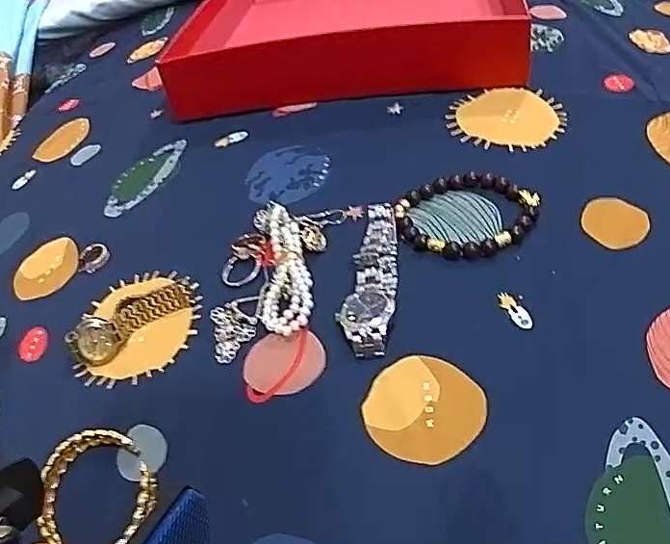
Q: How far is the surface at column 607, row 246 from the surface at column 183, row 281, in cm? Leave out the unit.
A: 20.7
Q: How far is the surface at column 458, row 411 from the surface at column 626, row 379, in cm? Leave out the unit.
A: 6.8
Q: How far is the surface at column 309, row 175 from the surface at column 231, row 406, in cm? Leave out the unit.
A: 14.7
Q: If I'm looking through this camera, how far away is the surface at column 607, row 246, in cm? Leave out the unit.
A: 25.7
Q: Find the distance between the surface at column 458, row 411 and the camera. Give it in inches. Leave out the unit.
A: 8.5
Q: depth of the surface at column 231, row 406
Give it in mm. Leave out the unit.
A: 240
